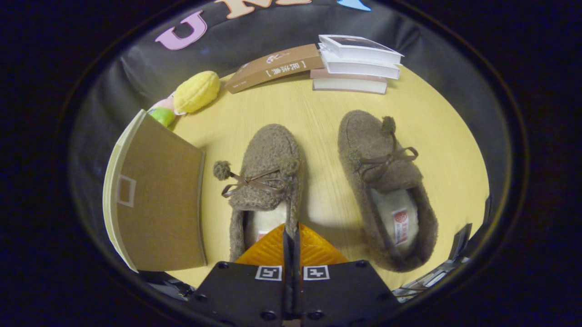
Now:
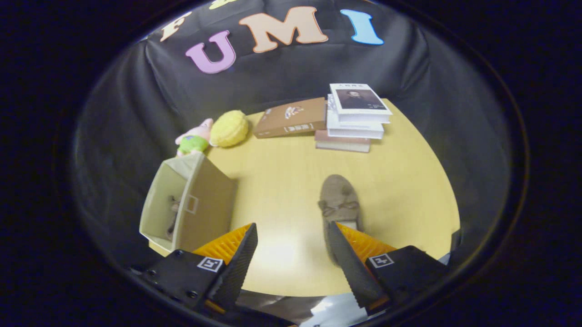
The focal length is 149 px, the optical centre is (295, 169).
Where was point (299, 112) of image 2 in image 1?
[284, 56]
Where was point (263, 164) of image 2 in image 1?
[240, 119]
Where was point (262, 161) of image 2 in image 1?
[239, 116]
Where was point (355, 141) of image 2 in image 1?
[367, 78]
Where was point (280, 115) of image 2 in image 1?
[260, 63]
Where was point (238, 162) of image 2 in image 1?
[208, 125]
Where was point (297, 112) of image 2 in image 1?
[282, 56]
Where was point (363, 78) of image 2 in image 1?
[355, 35]
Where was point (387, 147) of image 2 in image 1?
[405, 93]
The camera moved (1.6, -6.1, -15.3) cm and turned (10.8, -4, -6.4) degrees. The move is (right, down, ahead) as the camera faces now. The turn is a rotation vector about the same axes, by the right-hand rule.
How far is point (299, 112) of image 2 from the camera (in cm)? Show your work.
In image 1: (284, 56)
Lens distortion: too large to triangulate
Depth by eye: about 52.0 cm
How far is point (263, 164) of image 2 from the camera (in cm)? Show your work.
In image 1: (240, 119)
Lens distortion: too large to triangulate
Depth by eye: about 48.5 cm
